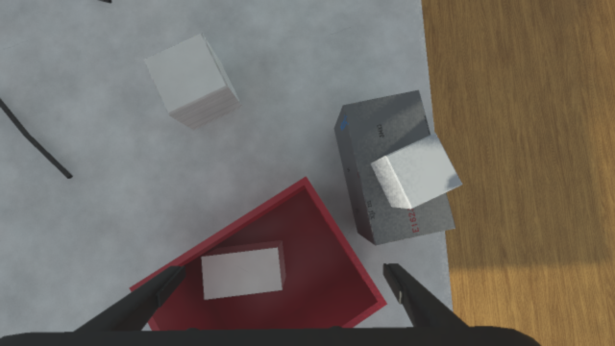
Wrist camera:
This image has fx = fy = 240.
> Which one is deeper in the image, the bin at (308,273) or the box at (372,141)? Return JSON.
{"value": "bin"}
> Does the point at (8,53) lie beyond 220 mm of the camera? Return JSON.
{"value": true}
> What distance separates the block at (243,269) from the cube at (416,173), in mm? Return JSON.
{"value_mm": 161}
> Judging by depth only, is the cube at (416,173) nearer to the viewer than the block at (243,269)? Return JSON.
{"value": true}
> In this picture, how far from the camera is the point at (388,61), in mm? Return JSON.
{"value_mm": 271}
